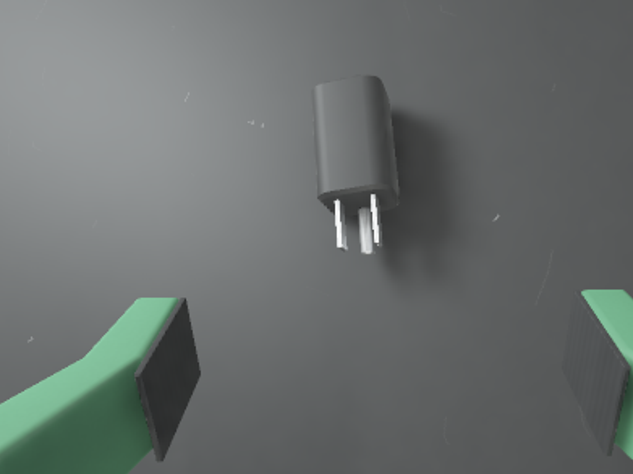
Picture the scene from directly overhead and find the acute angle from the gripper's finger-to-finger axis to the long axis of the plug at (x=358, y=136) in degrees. 86 deg
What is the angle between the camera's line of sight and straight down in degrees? 24 deg
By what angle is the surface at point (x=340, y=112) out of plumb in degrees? 90 deg
